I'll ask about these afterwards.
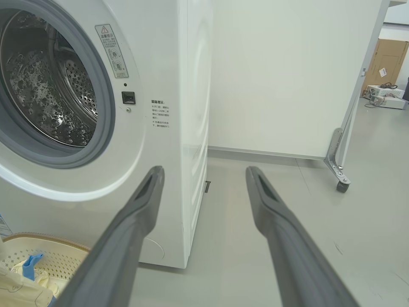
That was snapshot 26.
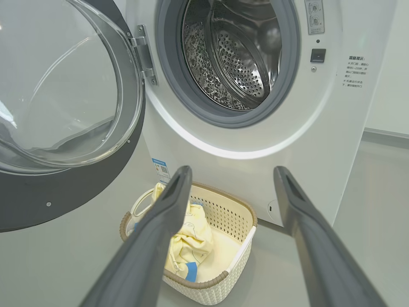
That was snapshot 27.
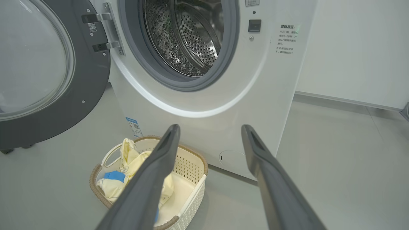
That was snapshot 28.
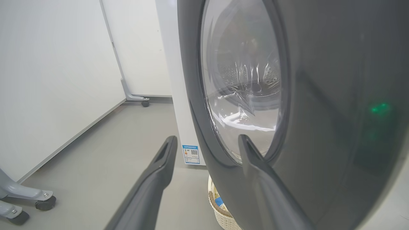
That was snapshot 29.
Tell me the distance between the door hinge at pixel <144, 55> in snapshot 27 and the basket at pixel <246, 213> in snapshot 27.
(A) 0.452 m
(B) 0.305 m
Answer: A
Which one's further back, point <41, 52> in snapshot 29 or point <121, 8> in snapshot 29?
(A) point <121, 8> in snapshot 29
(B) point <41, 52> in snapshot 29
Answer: A
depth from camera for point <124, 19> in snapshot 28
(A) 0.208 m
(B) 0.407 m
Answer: B
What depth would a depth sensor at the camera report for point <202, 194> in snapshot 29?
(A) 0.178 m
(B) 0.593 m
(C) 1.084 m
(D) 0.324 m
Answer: B
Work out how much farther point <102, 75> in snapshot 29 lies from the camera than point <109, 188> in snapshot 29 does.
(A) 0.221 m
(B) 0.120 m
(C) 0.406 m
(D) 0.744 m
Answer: C
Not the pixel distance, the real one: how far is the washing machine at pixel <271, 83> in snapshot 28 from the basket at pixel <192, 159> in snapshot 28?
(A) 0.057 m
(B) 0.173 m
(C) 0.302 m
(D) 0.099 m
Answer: C
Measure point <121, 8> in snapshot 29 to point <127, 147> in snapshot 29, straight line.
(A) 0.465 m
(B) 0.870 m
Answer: B
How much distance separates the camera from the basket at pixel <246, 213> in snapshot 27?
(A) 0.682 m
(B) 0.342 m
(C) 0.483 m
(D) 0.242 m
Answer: C
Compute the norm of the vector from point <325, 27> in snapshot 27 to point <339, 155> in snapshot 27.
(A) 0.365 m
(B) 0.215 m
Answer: B
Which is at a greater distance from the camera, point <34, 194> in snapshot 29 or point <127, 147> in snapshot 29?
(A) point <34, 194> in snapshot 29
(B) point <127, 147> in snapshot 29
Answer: B
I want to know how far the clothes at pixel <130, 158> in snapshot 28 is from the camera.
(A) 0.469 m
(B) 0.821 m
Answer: A
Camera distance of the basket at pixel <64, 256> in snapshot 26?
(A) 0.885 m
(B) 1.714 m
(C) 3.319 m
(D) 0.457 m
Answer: D
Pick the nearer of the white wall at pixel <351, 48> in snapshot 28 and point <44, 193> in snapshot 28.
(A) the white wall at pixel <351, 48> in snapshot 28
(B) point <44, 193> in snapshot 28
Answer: B
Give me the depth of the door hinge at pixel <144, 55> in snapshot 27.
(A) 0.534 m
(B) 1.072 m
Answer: A
